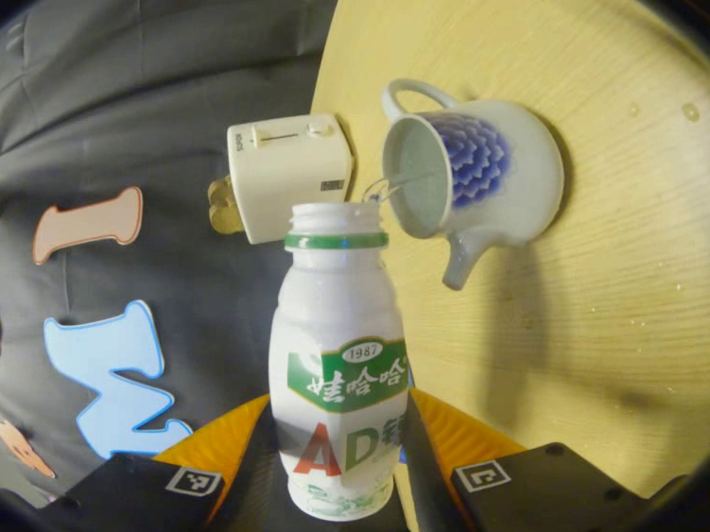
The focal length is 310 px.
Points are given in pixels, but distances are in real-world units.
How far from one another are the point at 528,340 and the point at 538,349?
1.1cm

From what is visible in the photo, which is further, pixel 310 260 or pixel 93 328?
pixel 93 328

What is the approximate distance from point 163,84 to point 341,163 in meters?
0.570

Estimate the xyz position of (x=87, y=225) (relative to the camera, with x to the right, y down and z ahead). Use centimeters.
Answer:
(-61.8, -10.9, 49.2)

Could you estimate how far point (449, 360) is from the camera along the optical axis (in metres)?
0.280

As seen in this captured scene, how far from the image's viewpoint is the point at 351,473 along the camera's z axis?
9.8 cm

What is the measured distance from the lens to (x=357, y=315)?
9.4cm

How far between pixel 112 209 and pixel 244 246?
359 mm

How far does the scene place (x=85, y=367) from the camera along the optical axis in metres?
0.399

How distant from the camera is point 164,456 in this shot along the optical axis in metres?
0.066

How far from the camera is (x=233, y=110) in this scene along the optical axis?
614 mm

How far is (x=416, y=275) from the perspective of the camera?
322 mm

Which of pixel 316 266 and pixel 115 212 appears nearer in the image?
pixel 316 266

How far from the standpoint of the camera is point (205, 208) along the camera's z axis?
1.845 ft

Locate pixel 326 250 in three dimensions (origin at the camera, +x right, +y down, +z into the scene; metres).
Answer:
(-0.009, -0.005, 0.094)

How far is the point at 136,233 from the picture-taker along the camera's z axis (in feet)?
1.689

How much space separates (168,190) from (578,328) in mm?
722

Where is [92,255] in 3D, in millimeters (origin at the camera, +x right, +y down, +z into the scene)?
(-573, -26, 476)

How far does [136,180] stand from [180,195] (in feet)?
0.471

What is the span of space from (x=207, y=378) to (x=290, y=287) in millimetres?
491

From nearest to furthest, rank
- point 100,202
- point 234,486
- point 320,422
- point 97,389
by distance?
point 234,486
point 320,422
point 97,389
point 100,202

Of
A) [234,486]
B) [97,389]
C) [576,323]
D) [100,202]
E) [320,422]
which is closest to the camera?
[234,486]

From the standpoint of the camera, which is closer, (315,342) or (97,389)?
(315,342)
